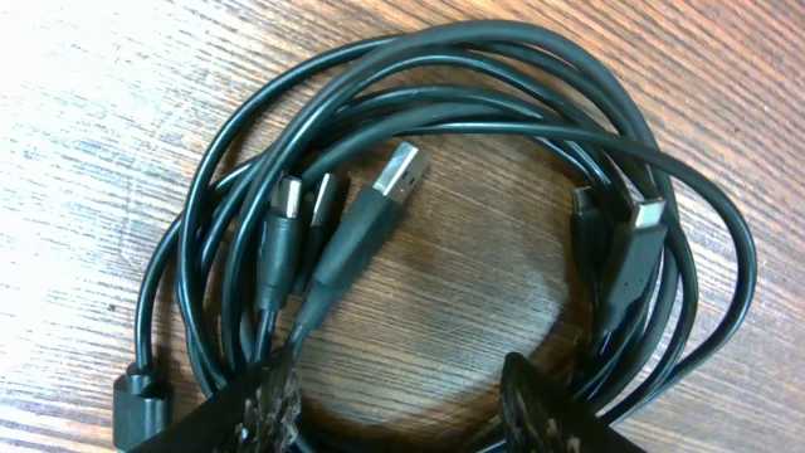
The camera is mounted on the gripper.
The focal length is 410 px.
the black USB plug at (372, 215) z distance from camera (mm): 91
real length of the black USB plug at (372, 215) (mm): 53
object width the black USB plug at (372, 215) (mm): 11
